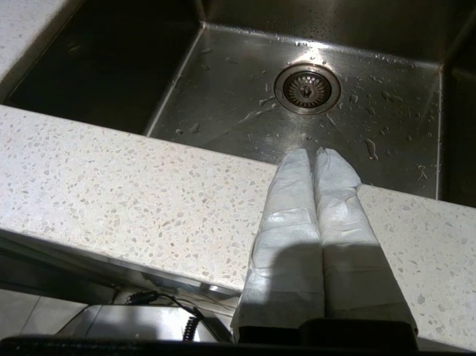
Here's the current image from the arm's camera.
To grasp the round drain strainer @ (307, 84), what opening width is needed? 11.5 cm or so.
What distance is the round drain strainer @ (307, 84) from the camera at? 58.0 cm or so.
